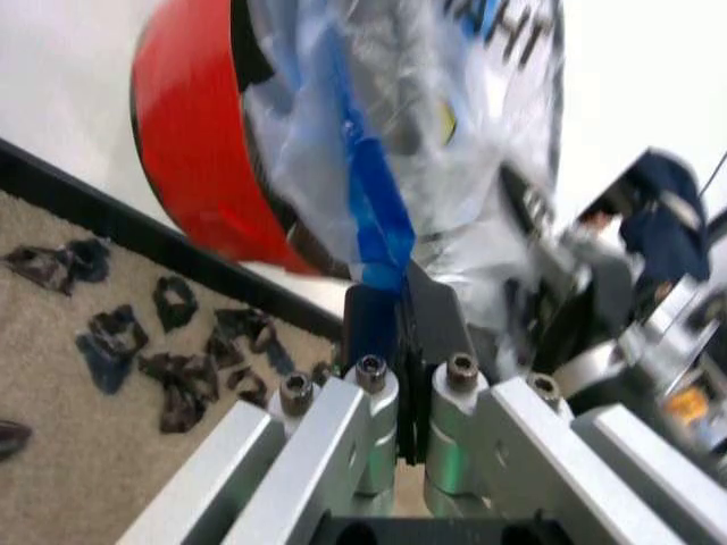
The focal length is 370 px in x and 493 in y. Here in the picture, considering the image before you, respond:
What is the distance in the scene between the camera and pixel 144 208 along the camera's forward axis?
477mm

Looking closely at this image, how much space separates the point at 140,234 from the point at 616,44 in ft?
2.26

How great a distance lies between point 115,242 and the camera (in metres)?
0.48

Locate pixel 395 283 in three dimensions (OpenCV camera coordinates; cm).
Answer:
(1.1, 0.1, 12.2)

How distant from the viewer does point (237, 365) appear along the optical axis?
21.23 inches

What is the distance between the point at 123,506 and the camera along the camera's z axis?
35.9 cm

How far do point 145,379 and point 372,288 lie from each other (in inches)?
16.34

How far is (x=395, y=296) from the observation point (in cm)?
12.0

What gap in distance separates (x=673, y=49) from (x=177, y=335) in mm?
777

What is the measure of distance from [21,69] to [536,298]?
501 millimetres

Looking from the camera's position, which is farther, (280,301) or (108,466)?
(280,301)

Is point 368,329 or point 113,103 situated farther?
point 113,103

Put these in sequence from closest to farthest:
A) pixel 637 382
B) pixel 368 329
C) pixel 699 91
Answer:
1. pixel 368 329
2. pixel 637 382
3. pixel 699 91

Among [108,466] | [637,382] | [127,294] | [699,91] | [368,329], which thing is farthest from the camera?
[699,91]

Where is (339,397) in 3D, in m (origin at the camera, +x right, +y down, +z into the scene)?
(-0.005, 0.020, 0.080)

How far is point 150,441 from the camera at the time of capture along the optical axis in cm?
40.6

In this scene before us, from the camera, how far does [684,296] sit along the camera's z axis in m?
0.22

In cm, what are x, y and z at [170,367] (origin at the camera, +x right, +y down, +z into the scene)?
(-23.7, 8.4, 45.6)

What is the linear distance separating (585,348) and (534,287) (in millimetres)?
43

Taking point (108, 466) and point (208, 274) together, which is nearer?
point (108, 466)

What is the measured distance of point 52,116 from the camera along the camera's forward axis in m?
0.40

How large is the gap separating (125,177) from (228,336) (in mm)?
209

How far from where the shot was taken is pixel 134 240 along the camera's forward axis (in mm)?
490
